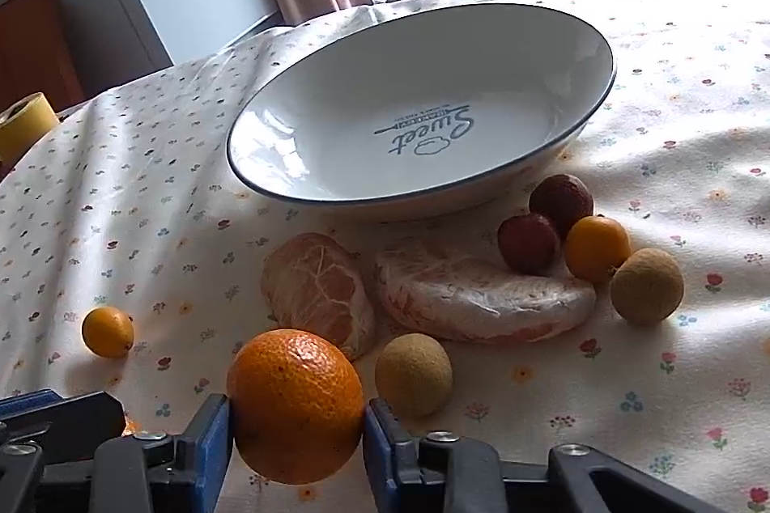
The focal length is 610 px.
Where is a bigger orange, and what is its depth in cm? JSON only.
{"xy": [295, 417], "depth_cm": 12.9}
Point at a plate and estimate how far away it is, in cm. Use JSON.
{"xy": [567, 53], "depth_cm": 28.7}
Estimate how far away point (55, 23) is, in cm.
106.2
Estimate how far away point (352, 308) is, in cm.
22.0
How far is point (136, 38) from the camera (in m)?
1.052
